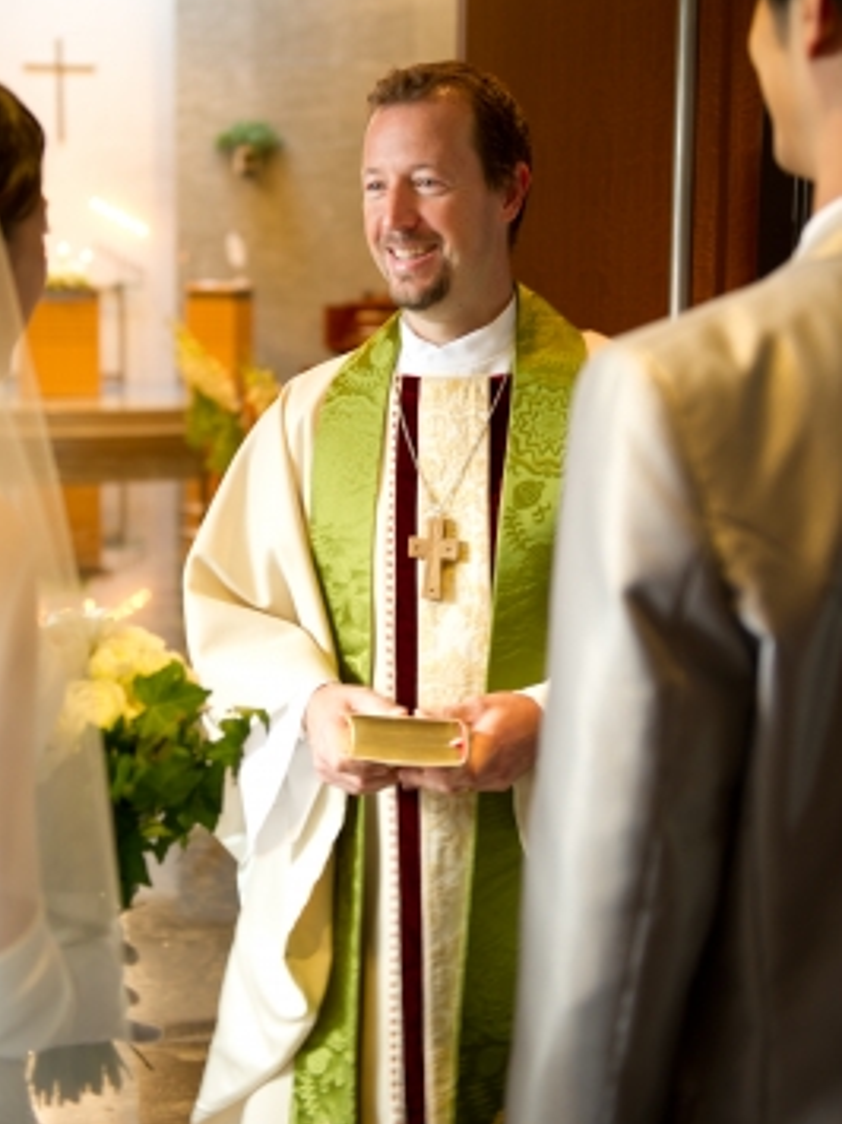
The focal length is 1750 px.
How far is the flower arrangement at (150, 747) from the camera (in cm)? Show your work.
Opposite edges: (103, 622), (127, 907)
Physical size ≈ 37.4 cm
Size in the image = √((127 − 103)² + (907 − 622)²) = 286 px
Distance from the camera = focal length × physical size / size in the image = 1750 × 37.4 / 286 = 228.8 cm
